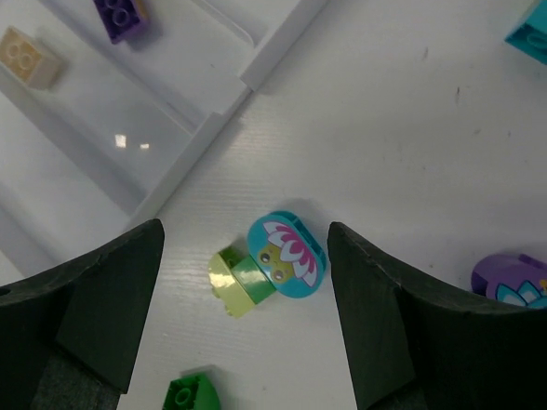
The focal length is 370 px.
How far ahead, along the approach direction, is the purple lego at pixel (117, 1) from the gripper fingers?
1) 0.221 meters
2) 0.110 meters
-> 1)
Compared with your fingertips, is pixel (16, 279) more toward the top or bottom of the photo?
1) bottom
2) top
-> 1)
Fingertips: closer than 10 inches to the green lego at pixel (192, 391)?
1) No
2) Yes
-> 2)
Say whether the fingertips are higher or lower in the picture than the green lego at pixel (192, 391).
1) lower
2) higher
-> 2)
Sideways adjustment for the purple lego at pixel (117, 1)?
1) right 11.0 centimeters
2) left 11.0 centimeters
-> 2)
